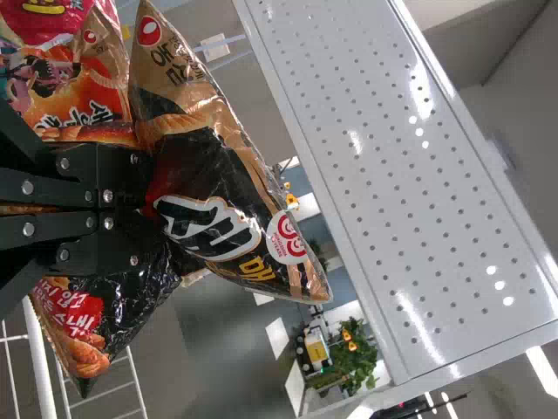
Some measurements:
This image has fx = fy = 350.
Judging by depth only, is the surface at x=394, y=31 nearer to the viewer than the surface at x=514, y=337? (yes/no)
no
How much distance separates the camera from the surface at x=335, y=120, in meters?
0.388 m
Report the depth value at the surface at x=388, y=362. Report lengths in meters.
0.324 m
